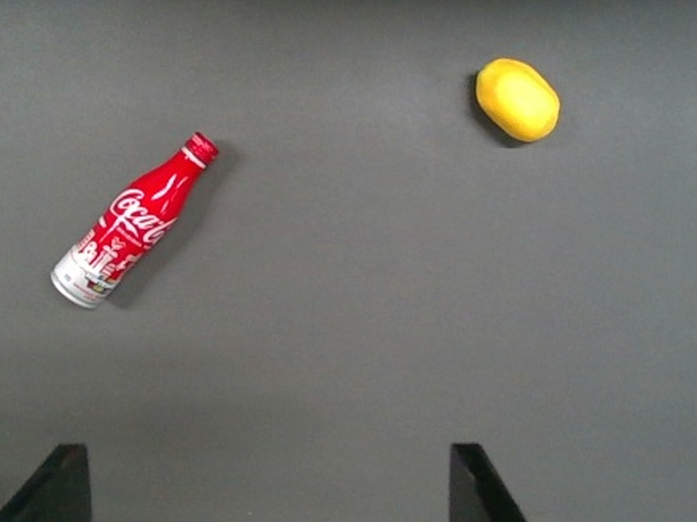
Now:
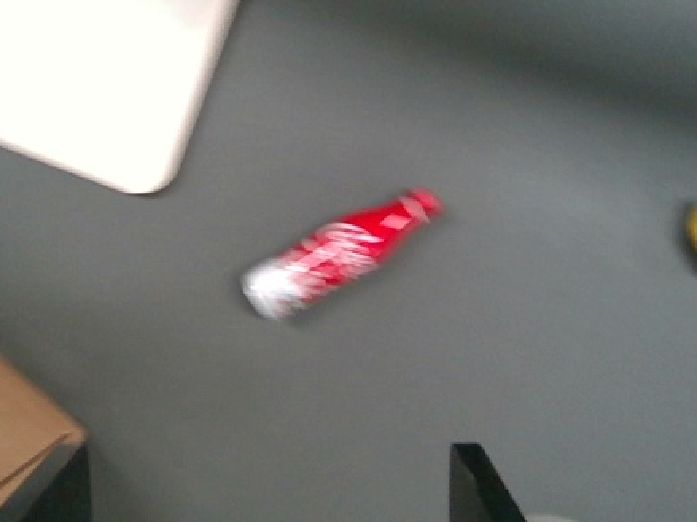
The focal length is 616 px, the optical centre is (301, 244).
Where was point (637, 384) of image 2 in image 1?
[473, 268]
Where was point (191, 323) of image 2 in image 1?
[20, 335]
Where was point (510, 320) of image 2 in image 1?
[329, 241]
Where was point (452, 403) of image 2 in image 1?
[299, 340]
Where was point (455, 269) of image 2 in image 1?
[260, 205]
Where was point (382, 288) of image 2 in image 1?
[194, 245]
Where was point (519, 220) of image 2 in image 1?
[307, 138]
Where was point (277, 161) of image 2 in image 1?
[53, 148]
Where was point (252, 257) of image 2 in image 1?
[56, 251]
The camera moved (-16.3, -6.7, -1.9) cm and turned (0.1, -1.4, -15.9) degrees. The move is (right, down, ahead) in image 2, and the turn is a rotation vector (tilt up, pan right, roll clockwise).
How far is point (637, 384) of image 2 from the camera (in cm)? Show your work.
Match in image 1: (473, 268)
Lens distortion: small
Corrected for the turn = (473, 268) rotated by (-0.1, 1.4, 15.9) degrees = (476, 318)
Shift in x = 476 - 637 = -161 px
Pixels from centre = 476 - 301 = 175 px
Depth = (focal length * move right - pixels from centre * move ahead) / shift = (616 * (-16.3) - 175 * (-1.9)) / (-161) = (-10040.8 - (-332.5)) / (-161) = -9708.3 / (-161) = 60.3 cm
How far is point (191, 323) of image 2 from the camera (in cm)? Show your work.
Match in image 1: (20, 335)
Lens distortion: small
Corrected for the turn = (20, 335) rotated by (-0.1, 1.4, 15.9) degrees = (24, 258)
Shift in x = 24 - 191 = -167 px
Pixels from centre = 24 - 301 = -277 px
Depth = (focal length * move right - pixels from centre * move ahead) / shift = (616 * (-16.3) - (-277) * (-1.9)) / (-167) = (-10040.8 - 526.3) / (-167) = -10567.1 / (-167) = 63.3 cm
